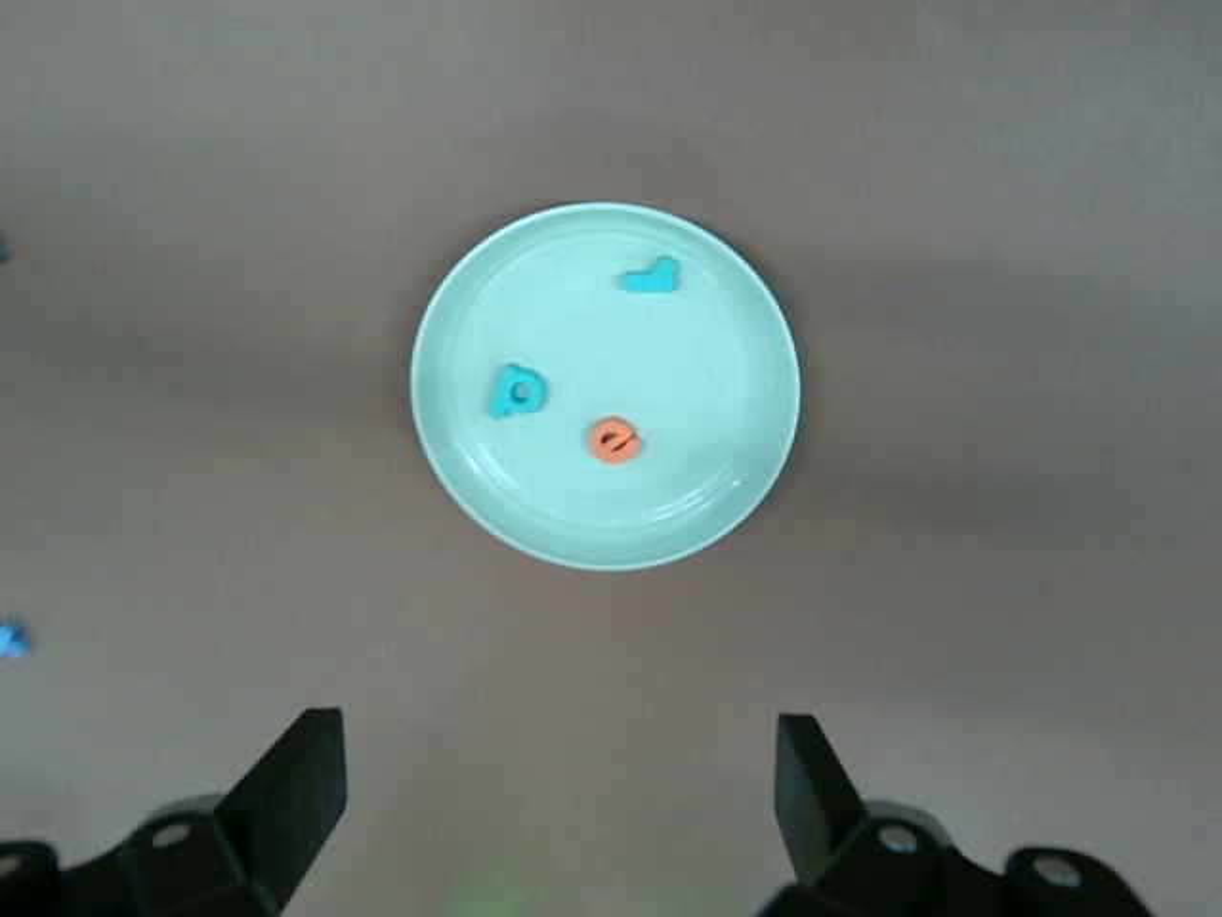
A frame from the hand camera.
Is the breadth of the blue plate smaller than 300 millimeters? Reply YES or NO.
YES

